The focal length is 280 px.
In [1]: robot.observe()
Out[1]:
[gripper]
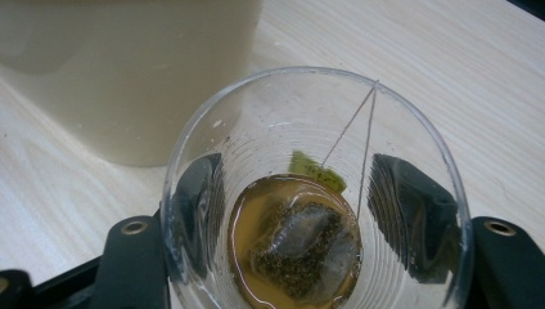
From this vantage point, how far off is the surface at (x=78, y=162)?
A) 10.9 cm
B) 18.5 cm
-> B
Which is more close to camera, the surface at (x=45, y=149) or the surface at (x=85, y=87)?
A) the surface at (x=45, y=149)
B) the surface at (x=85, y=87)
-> B
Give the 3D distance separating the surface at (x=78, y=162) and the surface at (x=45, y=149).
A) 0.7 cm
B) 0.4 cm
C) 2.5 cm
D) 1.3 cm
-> C
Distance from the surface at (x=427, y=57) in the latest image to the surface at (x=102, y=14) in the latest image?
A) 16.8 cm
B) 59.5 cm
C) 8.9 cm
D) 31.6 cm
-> D
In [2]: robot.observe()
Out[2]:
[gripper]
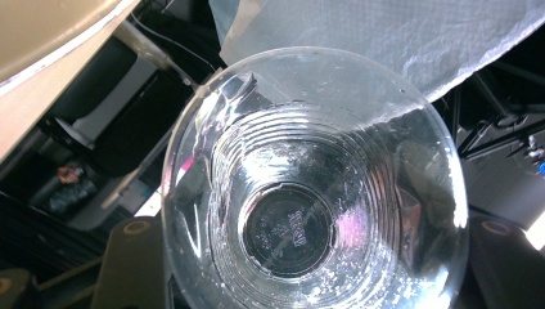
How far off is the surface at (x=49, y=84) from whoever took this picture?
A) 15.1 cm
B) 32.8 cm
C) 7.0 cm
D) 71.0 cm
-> B
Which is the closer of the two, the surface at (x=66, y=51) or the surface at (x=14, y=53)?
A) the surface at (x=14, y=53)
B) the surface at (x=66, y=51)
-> A
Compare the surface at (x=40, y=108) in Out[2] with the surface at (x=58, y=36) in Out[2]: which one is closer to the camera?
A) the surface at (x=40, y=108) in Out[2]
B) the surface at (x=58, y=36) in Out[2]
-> B
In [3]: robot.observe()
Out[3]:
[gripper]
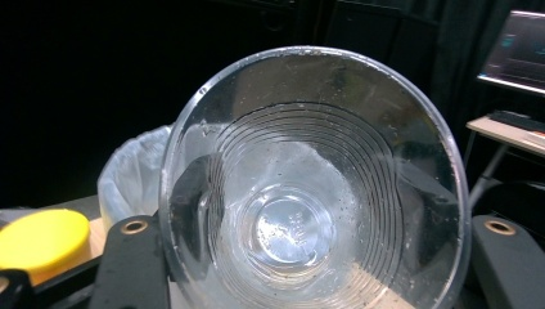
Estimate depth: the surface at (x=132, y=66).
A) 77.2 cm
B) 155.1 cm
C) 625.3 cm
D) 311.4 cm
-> A
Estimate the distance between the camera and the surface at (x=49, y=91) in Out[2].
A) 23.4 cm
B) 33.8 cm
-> B
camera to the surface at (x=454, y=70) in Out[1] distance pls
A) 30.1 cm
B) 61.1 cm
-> A
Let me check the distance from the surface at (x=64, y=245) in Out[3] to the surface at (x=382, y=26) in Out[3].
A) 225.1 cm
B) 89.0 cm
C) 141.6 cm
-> C
